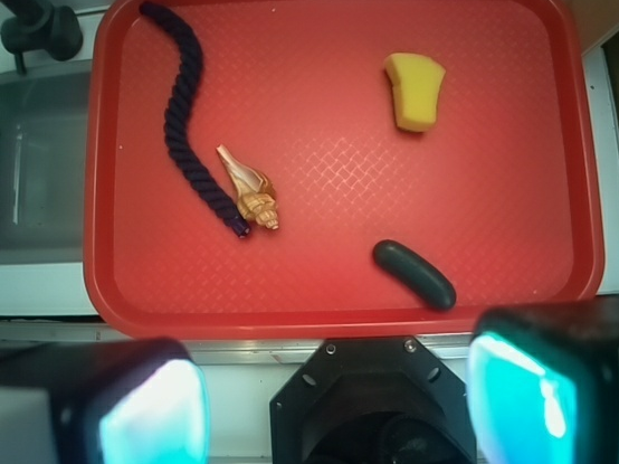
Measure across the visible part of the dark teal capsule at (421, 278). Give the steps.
Real size ≈ 7.2 cm
Opposite edges: (378, 244), (454, 304)
Size in the image = √((454 - 378)² + (304 - 244)²) = 97 px
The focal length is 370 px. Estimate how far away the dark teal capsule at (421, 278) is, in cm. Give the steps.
Distance from the camera = focal length × real size / size in the image = 370 × 7.2 / 97 = 27.5 cm
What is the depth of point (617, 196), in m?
0.301
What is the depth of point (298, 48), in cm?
30.1
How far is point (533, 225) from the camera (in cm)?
29.4
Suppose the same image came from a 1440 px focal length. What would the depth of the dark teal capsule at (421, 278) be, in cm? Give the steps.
Distance from the camera = focal length × real size / size in the image = 1440 × 7.2 / 97 = 106.9 cm
